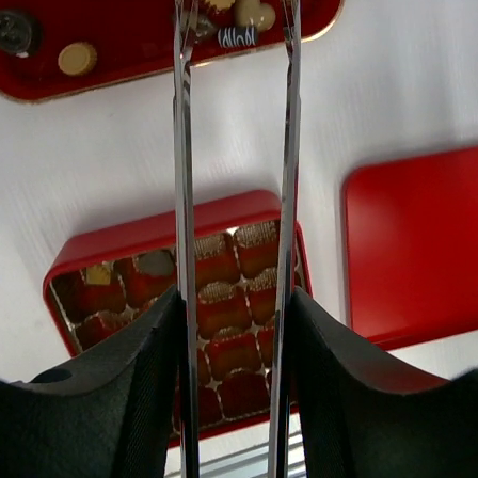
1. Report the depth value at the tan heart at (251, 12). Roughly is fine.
271 millimetres
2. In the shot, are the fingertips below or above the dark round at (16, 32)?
below
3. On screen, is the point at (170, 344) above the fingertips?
no
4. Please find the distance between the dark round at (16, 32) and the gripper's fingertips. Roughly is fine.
226 millimetres
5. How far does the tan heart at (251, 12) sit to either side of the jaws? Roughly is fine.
right: 10 millimetres
